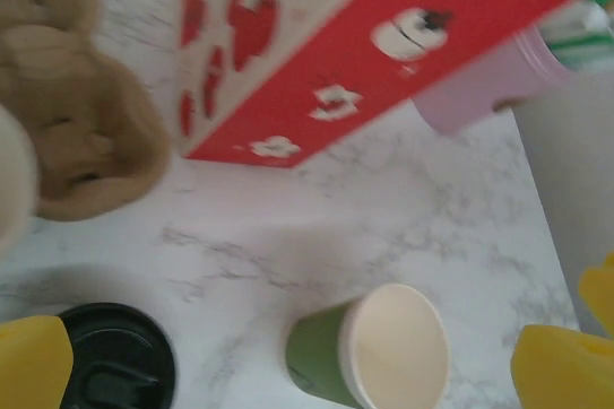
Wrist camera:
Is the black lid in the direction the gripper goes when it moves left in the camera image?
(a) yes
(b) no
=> (a) yes
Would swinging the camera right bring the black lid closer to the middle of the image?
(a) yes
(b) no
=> (b) no
